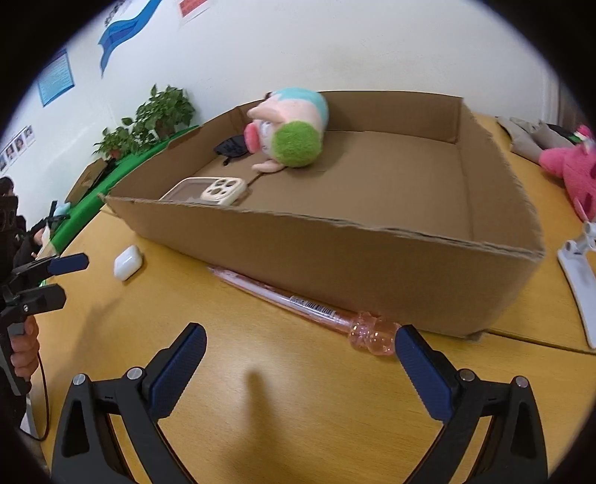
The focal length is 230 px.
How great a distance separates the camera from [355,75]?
1.915 feet

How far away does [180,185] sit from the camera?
306mm

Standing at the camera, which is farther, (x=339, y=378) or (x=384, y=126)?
(x=384, y=126)

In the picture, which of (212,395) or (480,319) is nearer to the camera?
(480,319)

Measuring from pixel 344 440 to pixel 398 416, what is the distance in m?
0.03

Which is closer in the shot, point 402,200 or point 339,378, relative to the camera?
point 339,378

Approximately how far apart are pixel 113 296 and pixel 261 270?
0.659 ft

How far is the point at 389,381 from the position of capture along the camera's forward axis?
0.328 ft

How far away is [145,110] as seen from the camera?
34.98 inches

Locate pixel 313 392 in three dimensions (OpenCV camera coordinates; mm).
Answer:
(8, 72, 105)

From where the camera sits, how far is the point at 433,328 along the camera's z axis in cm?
10.6

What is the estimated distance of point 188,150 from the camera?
337 millimetres

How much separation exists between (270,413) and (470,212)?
0.704 feet

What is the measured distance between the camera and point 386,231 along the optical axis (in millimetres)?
68

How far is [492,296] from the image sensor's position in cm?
6.6

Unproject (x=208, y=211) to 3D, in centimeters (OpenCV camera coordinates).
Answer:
(-4.6, -2.3, 11.0)

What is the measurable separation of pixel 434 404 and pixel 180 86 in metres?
1.49

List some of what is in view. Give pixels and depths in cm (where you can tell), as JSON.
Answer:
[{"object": "pink plush", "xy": [574, 167]}, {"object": "beige phone case", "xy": [209, 191], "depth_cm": 24.3}, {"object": "white earbud case", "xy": [127, 261], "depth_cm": 20.7}, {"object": "white stand", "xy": [581, 275]}, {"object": "pink pen", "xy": [308, 309], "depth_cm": 13.6}, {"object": "pig plush", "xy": [291, 134], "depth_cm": 20.9}]
